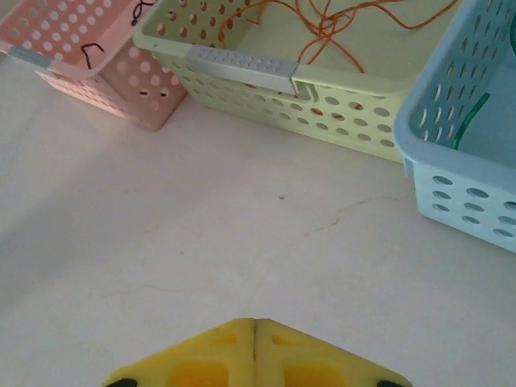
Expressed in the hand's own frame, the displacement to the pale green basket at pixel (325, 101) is 3.9 centimetres to the right, 2.6 centimetres up and 15.0 centimetres forward.
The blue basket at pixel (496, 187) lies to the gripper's right.
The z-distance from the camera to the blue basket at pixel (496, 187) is 13.3 centimetres.
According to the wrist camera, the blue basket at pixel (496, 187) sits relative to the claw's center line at 1.7 centimetres up.
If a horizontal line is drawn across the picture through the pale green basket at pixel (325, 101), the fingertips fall below it.
